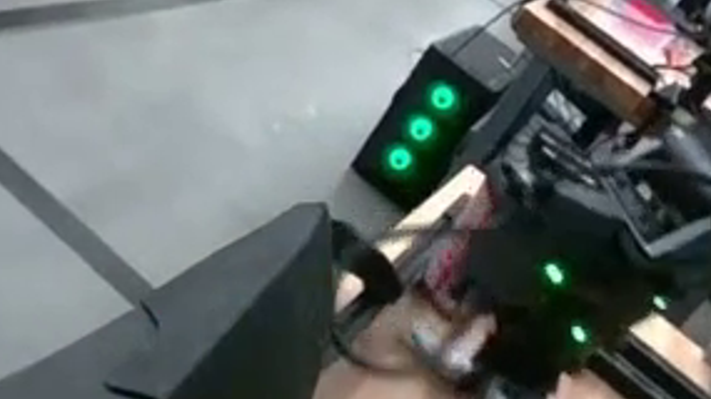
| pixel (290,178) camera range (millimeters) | 2354 |
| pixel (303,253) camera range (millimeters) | 91 |
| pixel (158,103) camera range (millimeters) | 2319 |
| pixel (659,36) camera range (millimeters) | 1916 |
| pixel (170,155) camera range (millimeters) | 2158 |
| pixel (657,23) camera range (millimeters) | 1973 |
